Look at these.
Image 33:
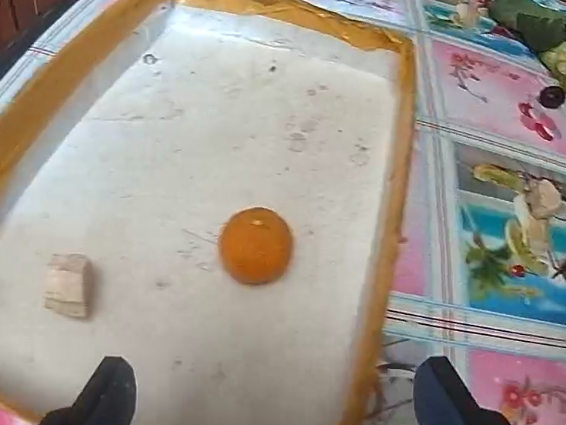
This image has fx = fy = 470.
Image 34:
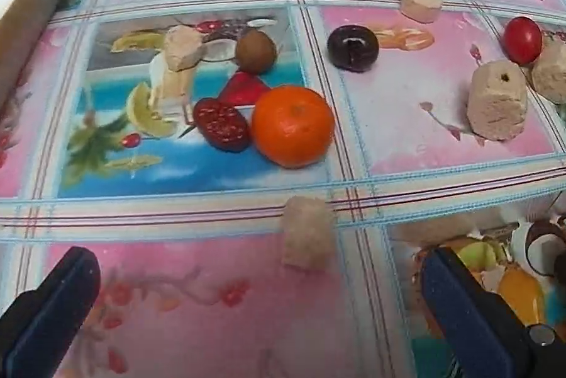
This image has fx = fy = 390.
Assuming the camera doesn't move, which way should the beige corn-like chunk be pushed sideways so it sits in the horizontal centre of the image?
Left.
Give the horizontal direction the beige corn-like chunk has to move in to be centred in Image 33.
Right.
